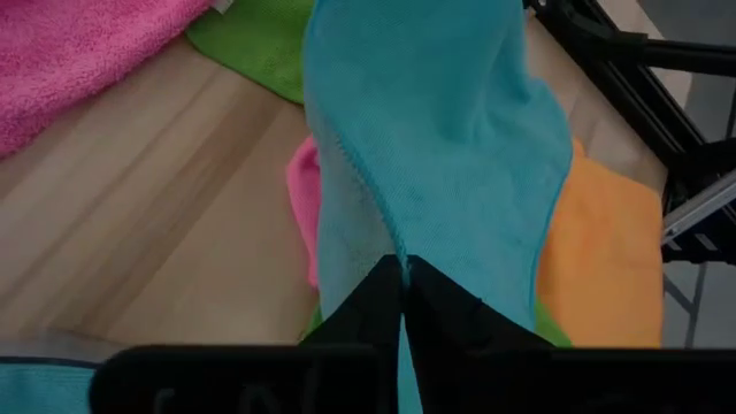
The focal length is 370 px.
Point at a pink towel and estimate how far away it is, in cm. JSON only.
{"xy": [303, 168], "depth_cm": 26.5}
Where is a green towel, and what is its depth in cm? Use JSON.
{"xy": [248, 38], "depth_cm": 26.2}
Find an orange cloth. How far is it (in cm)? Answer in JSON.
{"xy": [599, 281], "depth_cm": 39.9}
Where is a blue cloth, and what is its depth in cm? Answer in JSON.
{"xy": [458, 147], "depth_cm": 31.3}
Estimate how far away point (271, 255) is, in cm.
25.6
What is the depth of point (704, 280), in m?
2.131
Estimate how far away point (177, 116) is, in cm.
24.1
